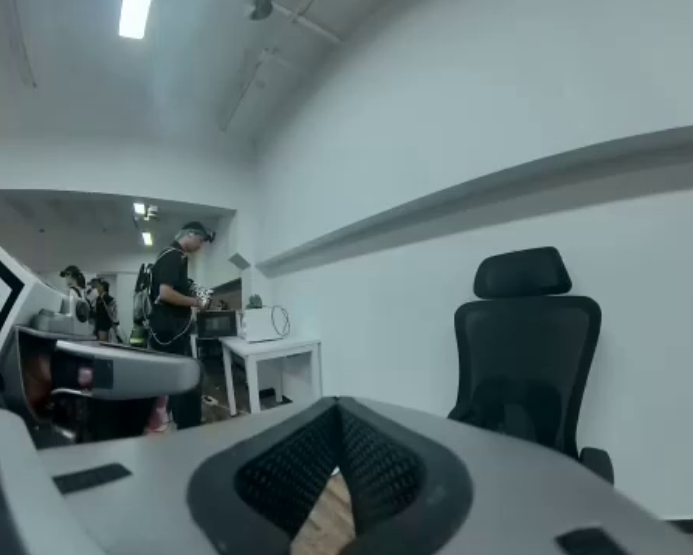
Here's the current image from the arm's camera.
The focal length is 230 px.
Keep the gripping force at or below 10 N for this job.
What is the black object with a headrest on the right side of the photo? It is an office chair.
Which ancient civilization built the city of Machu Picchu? The Inca built Machu Picchu.
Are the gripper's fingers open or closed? The gripper is closed, with its fingertips meeting.
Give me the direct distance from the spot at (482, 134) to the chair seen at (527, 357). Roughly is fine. 80 cm
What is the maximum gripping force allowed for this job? The maximum gripping force allowed is 10 N.
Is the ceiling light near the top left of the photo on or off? The ceiling light is on.
